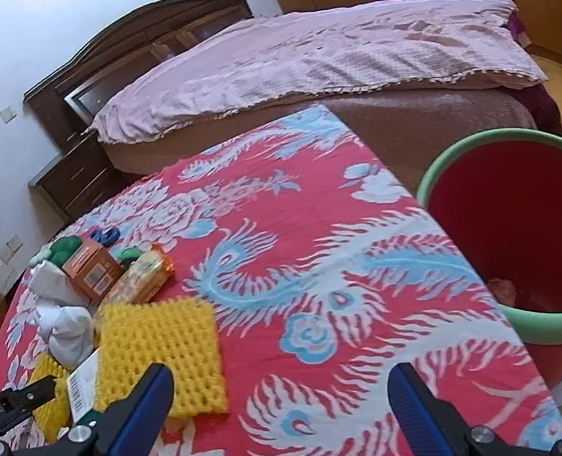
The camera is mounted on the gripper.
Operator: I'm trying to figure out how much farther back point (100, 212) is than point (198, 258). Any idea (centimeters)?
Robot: Approximately 19.5 cm.
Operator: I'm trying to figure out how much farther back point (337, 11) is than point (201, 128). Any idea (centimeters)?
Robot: Approximately 76.8 cm.
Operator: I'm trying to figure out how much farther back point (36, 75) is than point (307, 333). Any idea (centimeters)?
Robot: Approximately 131.0 cm.
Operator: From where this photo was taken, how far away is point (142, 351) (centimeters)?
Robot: Estimated at 18.1 cm.
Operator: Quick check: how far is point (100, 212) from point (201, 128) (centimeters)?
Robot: Around 67.5 cm, point to point.
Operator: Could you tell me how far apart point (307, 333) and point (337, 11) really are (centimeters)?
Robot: About 227.4 cm, straight-line.
